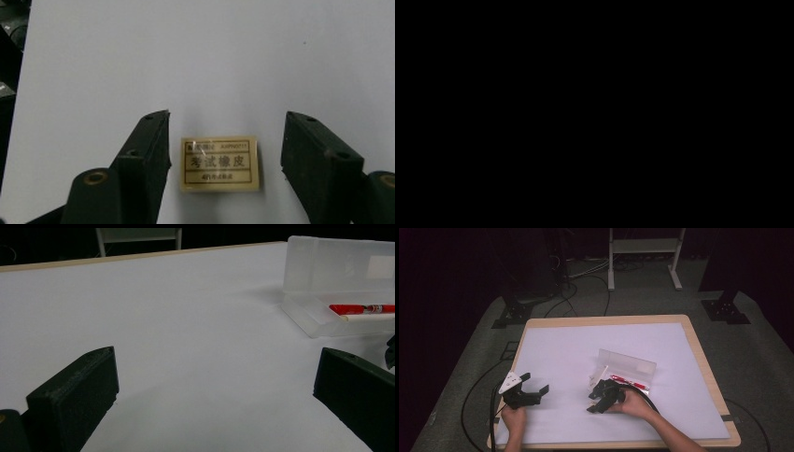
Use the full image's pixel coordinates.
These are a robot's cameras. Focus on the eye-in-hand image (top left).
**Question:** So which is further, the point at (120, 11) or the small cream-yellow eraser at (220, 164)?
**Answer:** the point at (120, 11)

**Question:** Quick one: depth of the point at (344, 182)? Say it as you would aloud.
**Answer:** sixty-six millimetres

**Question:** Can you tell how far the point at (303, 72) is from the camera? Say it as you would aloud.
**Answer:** one hundred thirty-three millimetres

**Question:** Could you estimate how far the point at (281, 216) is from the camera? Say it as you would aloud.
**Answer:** one hundred twelve millimetres

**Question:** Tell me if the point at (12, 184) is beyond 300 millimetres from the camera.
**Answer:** no

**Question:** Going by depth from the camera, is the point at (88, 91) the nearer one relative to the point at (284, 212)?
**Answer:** no

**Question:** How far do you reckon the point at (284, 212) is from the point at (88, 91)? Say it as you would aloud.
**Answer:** one hundred fifteen millimetres

